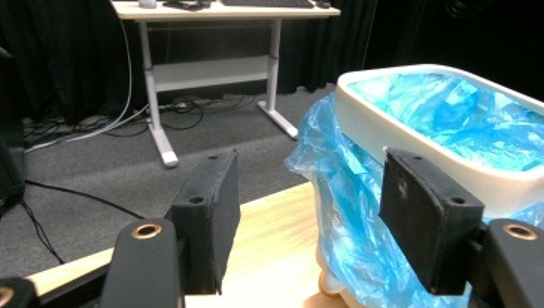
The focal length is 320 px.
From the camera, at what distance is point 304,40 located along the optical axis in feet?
7.69

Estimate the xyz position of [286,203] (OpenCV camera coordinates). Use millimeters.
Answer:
(27, 89, 585)

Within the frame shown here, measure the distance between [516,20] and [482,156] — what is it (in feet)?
4.00

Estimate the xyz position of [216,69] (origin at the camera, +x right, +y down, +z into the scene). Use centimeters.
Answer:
(-32.3, -49.9, 191.1)

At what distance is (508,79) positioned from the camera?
46.05 inches

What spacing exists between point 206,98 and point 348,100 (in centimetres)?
211.8

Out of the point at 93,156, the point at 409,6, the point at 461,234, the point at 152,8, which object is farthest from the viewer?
the point at 93,156

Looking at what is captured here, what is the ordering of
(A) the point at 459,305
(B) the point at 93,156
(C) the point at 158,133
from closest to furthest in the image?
(A) the point at 459,305
(B) the point at 93,156
(C) the point at 158,133

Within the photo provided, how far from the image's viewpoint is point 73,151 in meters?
1.68

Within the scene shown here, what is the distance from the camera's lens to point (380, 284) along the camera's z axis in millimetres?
200

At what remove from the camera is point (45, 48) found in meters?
1.65

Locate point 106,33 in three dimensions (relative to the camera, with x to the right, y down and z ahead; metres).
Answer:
(-0.874, -0.638, 1.727)

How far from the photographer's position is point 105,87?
6.153 feet

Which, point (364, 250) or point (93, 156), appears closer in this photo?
point (364, 250)

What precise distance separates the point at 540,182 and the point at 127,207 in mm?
1446

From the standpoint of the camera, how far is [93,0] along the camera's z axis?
5.354 feet

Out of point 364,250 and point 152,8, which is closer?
point 364,250

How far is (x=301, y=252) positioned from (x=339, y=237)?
0.915 ft

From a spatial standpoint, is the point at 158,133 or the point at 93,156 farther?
the point at 158,133

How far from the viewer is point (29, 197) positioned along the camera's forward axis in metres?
1.39

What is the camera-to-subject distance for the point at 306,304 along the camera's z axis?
1.409 feet

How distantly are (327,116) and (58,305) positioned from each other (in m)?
0.22

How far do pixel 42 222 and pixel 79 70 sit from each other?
0.87 meters
